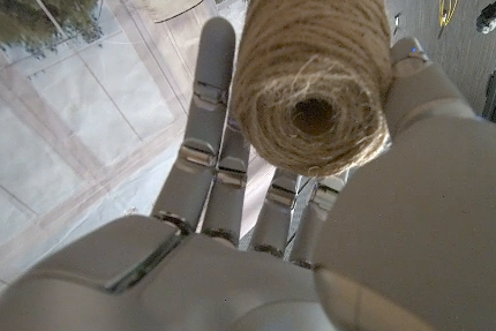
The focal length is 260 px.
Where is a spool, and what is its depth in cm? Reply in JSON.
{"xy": [310, 67], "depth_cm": 8.1}
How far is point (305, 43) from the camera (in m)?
0.081
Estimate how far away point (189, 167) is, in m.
0.103
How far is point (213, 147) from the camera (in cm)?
10.9
